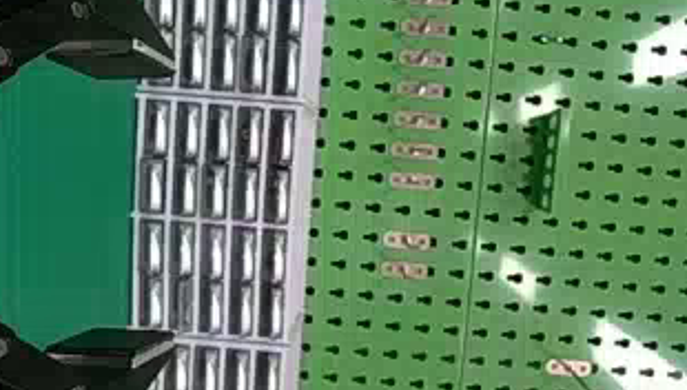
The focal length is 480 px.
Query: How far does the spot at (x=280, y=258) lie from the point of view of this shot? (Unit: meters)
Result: 0.659
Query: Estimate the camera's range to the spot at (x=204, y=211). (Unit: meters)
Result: 0.665
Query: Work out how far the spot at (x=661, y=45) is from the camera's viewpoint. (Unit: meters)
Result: 0.742
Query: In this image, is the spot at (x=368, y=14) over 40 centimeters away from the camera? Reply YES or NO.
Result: YES
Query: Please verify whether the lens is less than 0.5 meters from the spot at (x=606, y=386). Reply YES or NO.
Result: NO
